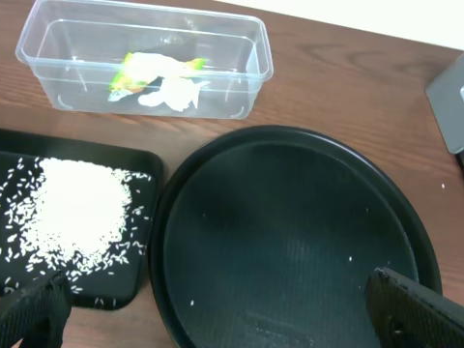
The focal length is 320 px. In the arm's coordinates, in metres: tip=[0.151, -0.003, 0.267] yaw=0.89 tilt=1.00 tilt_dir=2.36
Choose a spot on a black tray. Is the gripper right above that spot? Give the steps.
Black tray: at (285, 217)
Spot straight below the gripper: (176, 337)
Offset right in the picture ≈ 0.134 m
Offset up in the picture ≈ 0.147 m
Picture right, in the arm's axes = (cos(yaw), sin(yaw)) = (cos(0.89), sin(0.89)) = (0.629, 0.777)
Picture up, in the arm's axes = (-sin(yaw), cos(yaw)) = (-0.777, 0.629)
Move = offset right * picture right + offset up * picture up = 0.134 * (0.629, 0.777) + 0.147 * (-0.777, 0.629) = (-0.030, 0.197) m
New position = tip + move = (0.151, -0.003) + (-0.030, 0.197) = (0.121, 0.194) m
Length of the move = sqrt((-0.030)^2 + 0.197^2) = 0.199 m
Lined up (within 0.02 m)? 0.199 >= 0.02, so no
